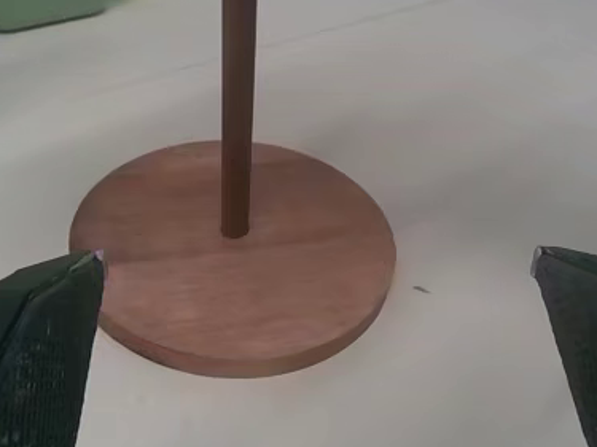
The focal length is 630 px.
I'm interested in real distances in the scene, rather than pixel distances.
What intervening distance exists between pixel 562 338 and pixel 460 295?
175 millimetres

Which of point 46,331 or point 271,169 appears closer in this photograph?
point 46,331

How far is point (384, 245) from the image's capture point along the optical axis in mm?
272

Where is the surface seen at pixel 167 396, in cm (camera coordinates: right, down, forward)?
(-4.5, 6.0, 21.5)

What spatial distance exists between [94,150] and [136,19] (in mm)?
175

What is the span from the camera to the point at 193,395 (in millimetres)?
217

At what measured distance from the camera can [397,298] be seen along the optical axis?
0.263 m

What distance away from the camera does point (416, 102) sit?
396 millimetres

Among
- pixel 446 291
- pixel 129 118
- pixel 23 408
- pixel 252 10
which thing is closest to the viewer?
pixel 23 408

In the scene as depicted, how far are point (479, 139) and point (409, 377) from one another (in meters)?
0.183

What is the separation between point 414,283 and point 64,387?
0.678 feet

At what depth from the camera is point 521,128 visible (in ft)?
1.254

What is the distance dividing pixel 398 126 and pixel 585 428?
0.294 meters

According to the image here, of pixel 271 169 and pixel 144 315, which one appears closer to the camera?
pixel 144 315

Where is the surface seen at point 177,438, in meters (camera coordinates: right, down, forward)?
(-0.039, 0.070, 0.204)

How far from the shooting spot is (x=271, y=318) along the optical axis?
9.22 inches

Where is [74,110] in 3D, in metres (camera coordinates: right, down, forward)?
(-0.129, -0.065, 0.356)

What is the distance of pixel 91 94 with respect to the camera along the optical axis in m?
0.370

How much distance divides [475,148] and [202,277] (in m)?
0.189

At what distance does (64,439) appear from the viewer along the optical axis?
0.264 feet

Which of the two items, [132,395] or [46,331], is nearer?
[46,331]

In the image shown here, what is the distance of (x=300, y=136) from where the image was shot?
13.98 inches

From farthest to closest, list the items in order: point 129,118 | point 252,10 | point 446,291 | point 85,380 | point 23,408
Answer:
1. point 129,118
2. point 446,291
3. point 252,10
4. point 85,380
5. point 23,408
